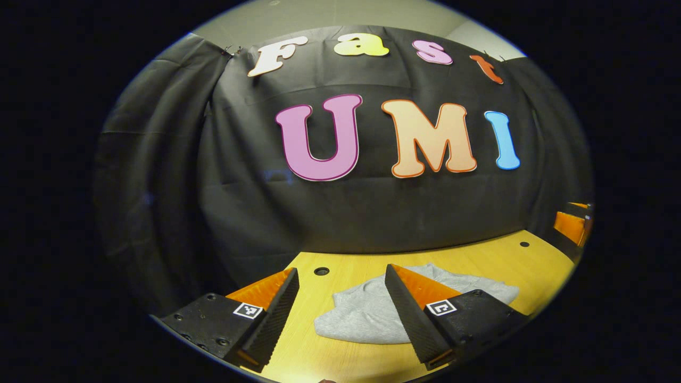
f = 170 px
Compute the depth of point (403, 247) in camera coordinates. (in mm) Estimated at 566 millimetres.
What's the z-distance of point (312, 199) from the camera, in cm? 57.3 centimetres, roughly.
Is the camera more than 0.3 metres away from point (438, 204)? Yep
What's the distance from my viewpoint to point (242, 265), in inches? The depth is 25.2 inches.
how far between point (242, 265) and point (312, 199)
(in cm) It's about 51.7 centimetres.
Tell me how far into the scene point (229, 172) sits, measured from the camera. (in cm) Its depth is about 55.9 centimetres.
